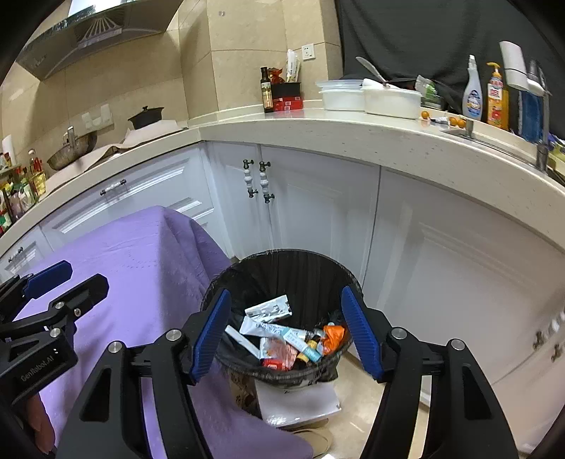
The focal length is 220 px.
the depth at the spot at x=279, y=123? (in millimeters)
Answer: It's about 401 mm away.
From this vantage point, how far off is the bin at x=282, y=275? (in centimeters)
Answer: 46.4 cm or so.
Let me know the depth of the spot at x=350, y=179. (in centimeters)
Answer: It's roughly 37.5 cm from the lens.
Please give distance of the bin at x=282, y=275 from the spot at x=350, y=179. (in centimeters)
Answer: Best guess: 24.3 cm.
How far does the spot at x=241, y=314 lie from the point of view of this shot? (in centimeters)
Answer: About 44.4 cm.
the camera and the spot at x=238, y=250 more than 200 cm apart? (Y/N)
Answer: N
